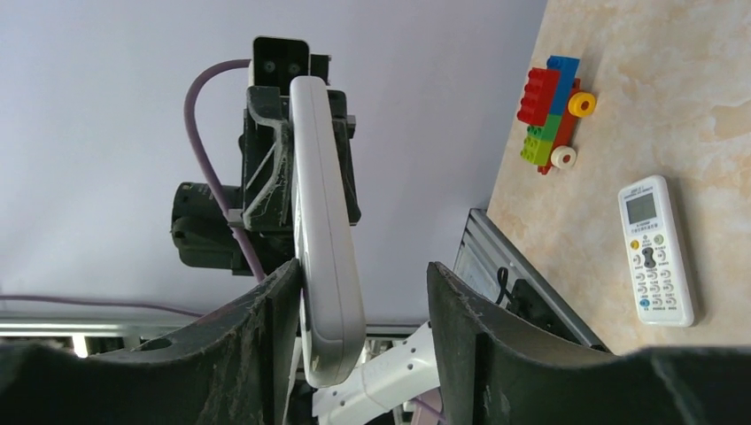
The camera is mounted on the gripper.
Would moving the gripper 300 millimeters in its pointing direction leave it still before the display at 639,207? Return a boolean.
false
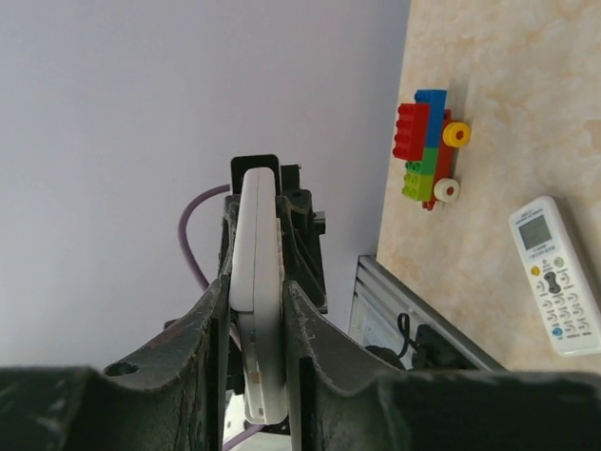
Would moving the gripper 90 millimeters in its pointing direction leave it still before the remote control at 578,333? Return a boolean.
false
